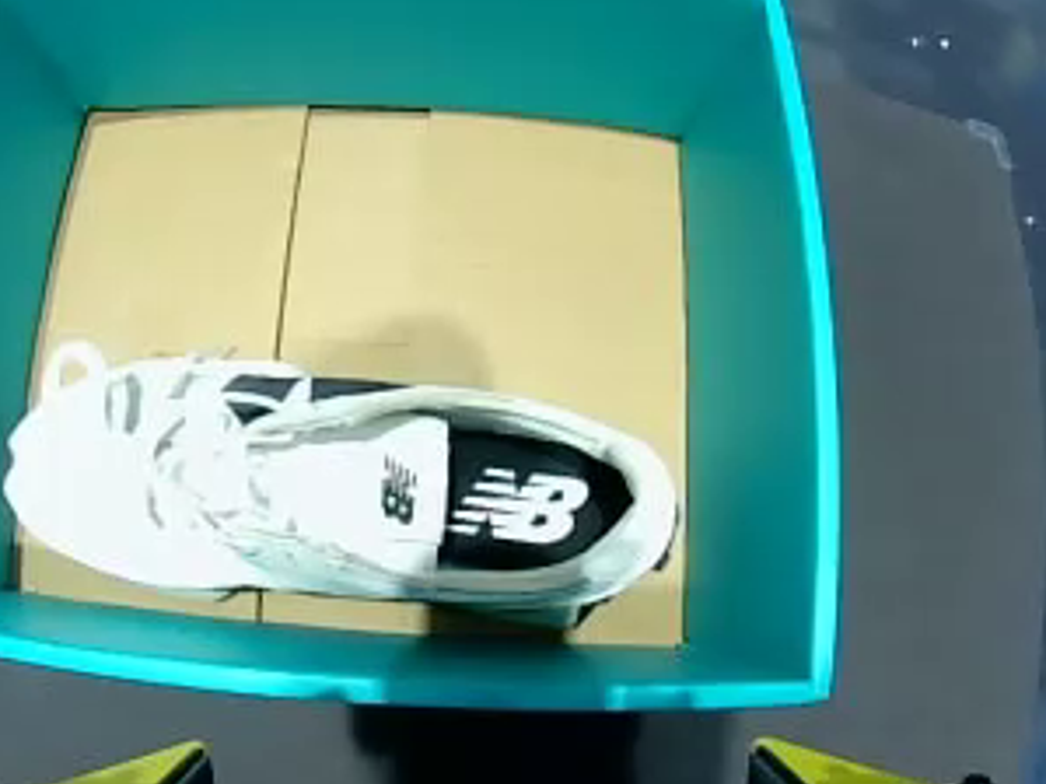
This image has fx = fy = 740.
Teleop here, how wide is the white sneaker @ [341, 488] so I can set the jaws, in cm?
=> About 7.9 cm.
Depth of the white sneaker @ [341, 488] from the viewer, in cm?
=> 26.3 cm, roughly.
